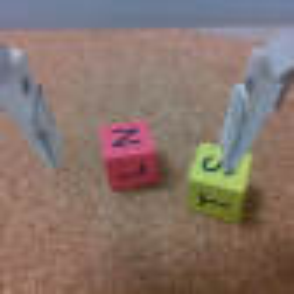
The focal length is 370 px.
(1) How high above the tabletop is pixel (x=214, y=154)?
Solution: ~3.4 centimeters
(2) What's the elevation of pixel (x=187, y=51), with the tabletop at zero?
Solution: ~0.0 centimeters
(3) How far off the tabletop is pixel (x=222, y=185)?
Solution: ~3.4 centimeters
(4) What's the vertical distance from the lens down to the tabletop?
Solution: ~21.6 centimeters
